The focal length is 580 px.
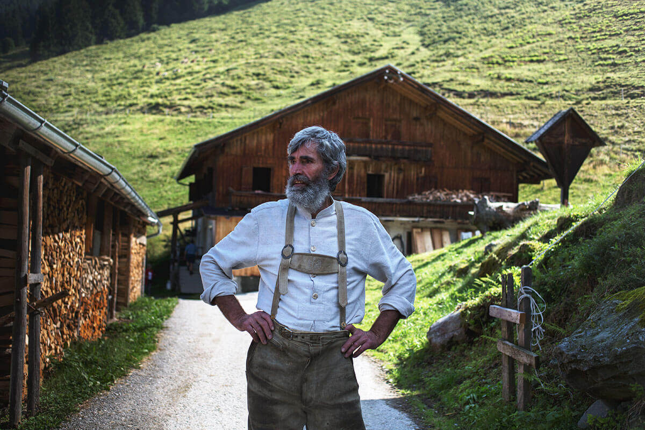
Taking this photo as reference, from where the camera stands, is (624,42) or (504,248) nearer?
(624,42)

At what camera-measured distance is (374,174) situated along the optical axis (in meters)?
29.0

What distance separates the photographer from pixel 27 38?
40.3 m

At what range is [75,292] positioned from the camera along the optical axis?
9.34m

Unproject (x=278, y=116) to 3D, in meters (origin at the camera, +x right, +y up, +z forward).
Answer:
(-2.00, 4.45, 26.22)

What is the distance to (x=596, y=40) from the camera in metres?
9.03

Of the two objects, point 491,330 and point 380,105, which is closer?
point 491,330

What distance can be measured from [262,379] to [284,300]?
1.38 feet

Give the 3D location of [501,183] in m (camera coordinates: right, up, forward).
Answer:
(8.81, 1.58, 28.62)

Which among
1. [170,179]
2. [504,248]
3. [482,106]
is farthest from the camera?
[170,179]

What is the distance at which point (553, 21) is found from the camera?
14.1 meters

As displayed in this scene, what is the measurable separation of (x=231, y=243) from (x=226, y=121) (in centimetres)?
5915

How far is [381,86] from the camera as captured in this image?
28.2m

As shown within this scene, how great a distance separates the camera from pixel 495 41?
49.1 metres

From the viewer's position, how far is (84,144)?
169 ft

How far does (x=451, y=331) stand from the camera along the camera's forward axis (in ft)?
25.4

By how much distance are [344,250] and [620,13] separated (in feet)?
22.2

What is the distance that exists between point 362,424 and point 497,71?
3992 centimetres

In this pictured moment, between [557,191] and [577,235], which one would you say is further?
[557,191]

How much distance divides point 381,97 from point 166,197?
22.1m

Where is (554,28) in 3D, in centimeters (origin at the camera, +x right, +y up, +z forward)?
(518, 416, 1298)

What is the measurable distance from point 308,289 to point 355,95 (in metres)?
25.8

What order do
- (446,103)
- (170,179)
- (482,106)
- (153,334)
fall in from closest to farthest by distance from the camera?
(153,334), (446,103), (482,106), (170,179)
